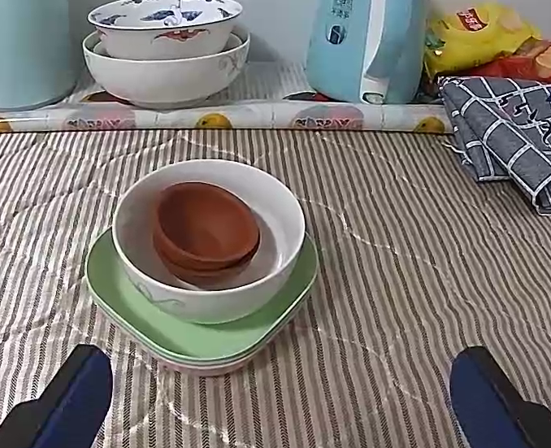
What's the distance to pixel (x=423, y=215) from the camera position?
roughly 45.7 centimeters
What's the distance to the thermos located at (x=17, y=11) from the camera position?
roughly 46.9 centimeters
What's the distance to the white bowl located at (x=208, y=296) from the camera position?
roughly 27.6 centimeters
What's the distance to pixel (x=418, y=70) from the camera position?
roughly 58.5 centimeters
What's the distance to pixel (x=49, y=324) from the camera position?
roughly 33.1 centimeters
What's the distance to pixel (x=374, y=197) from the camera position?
roughly 47.4 centimeters
